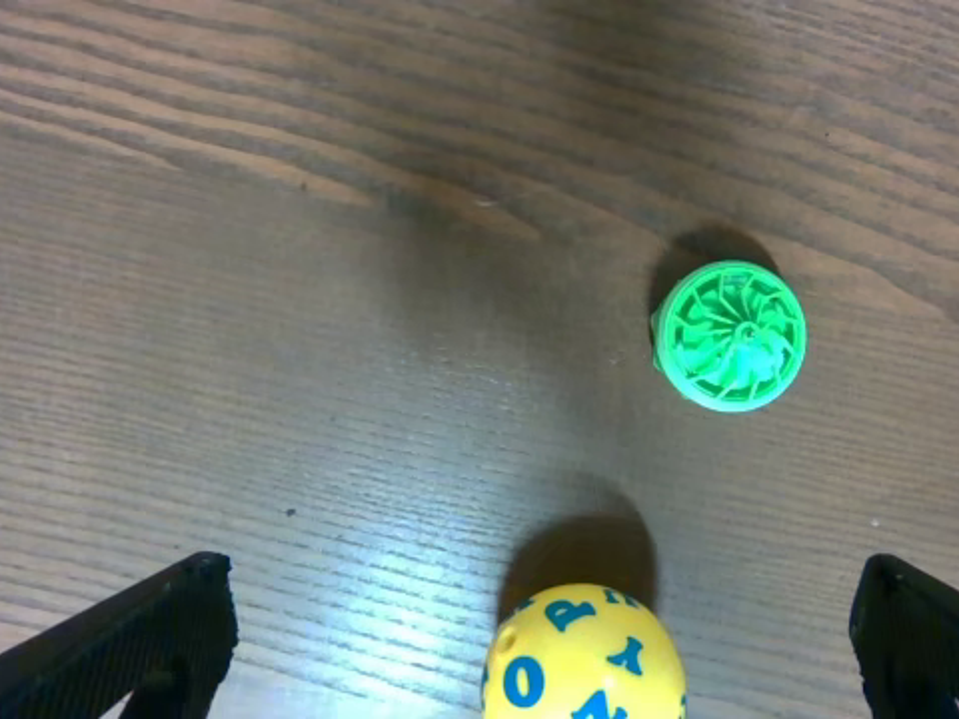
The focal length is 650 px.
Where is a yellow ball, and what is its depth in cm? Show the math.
Position in the image: (580, 660)
Opposite edges: (488, 651), (676, 651)
Apparent size = 676 - 488 = 188 px
True size ≈ 5.9 cm
Depth = focal length * true size / apparent size = 650 * 5.9 / 188 = 20.4 cm
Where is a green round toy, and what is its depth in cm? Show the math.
Position in the image: (726, 320)
Opposite edges: (678, 284), (784, 390)
Apparent size = sqrt((784 - 678)^2 + (390 - 284)^2) = 150 px
True size ≈ 5.2 cm
Depth = focal length * true size / apparent size = 650 * 5.2 / 150 = 22.5 cm
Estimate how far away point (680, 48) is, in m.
0.24
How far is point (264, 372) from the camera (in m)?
0.24
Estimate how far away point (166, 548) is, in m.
0.24
